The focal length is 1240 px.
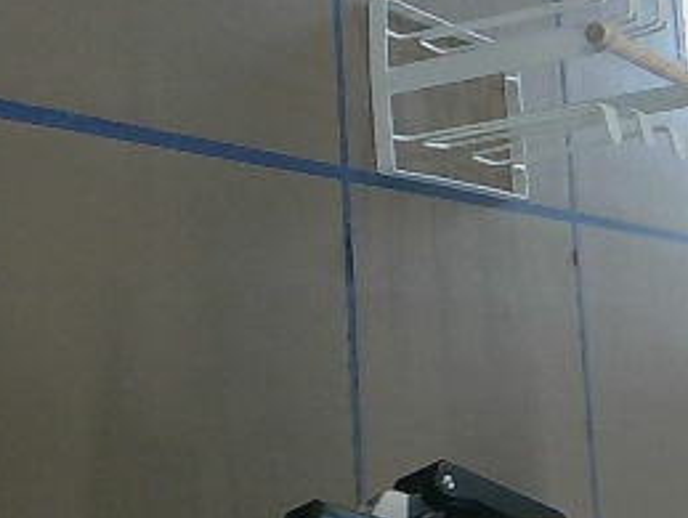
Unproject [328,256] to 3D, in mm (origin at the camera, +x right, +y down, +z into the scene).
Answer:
(-11, -2, 833)

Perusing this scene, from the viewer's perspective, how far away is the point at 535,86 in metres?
1.15

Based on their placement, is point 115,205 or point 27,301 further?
point 115,205

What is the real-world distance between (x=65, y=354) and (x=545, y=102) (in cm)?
67.4

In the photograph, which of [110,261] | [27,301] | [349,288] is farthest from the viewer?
[349,288]

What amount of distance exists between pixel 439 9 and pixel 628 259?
1.387 ft

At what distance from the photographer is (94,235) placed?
642 millimetres

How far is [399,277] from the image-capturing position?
91.3 cm

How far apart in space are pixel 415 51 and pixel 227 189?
0.905ft

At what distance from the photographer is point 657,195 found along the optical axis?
4.621 feet

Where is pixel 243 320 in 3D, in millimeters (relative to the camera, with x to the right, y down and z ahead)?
(-61, 37, 748)

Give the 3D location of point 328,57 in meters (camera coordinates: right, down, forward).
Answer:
(-0.011, -0.140, 0.855)

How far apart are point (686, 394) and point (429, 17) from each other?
637 millimetres

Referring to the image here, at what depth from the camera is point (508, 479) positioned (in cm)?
103.2

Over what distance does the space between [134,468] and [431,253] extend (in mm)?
368

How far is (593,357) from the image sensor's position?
1.21m

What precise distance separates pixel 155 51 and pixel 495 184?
43.7 cm

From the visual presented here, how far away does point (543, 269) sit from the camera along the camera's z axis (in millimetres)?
1131

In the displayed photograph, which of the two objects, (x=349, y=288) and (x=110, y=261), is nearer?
(x=110, y=261)

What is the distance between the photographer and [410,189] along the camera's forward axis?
93.7 cm

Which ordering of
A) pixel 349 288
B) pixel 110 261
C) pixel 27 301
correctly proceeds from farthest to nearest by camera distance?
pixel 349 288 → pixel 110 261 → pixel 27 301

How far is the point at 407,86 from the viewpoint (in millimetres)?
891
